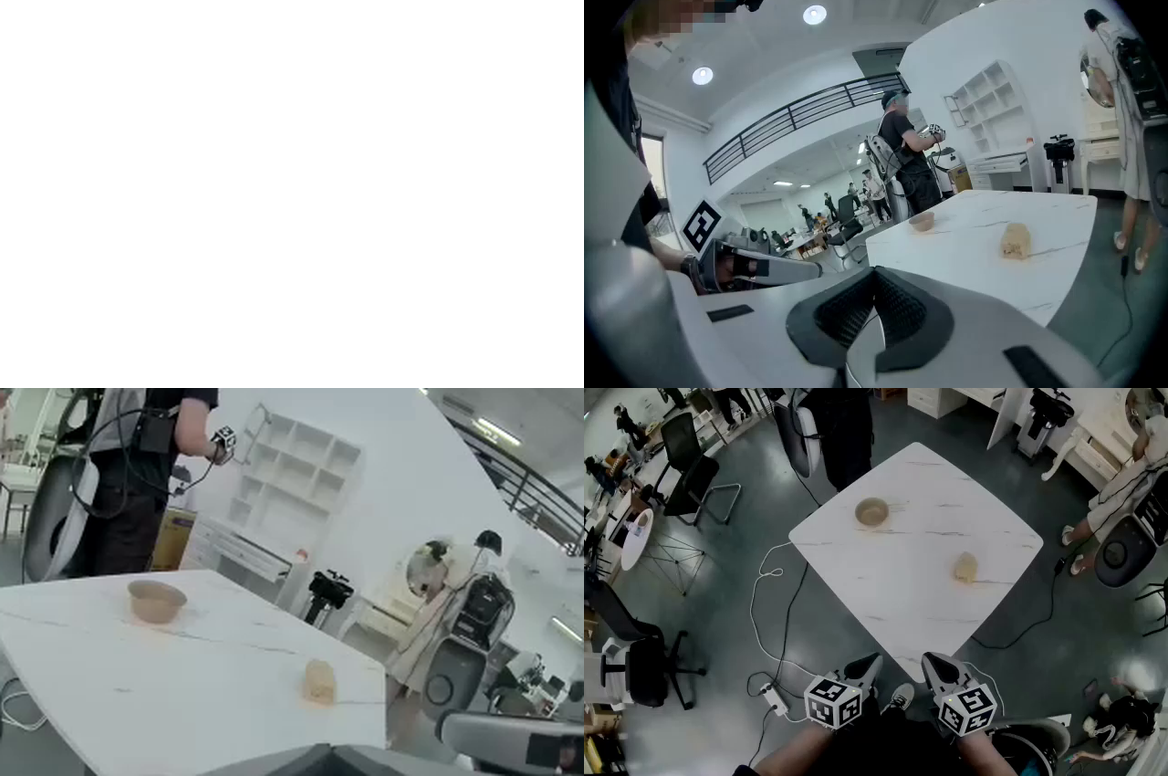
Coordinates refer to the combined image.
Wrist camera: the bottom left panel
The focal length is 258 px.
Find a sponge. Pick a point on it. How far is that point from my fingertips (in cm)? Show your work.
Where the fingertips would meet: pixel (349, 740), depth ≈ 11.0 cm
Sponge: pixel (318, 684), depth ≈ 47.4 cm
Forward = object depth − fingertip depth = 47.4 − 11.0 = 36.4 cm
Right of the fingertips ≈ -3.2 cm
Down from the fingertips ≈ 6.4 cm
Total distance = √(forward² + right² + down²) = √(36.4² + (-3.2)² + 6.4²) = 37.1 cm
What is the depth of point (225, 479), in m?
2.315
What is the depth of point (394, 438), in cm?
211.0
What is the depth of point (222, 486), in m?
2.337
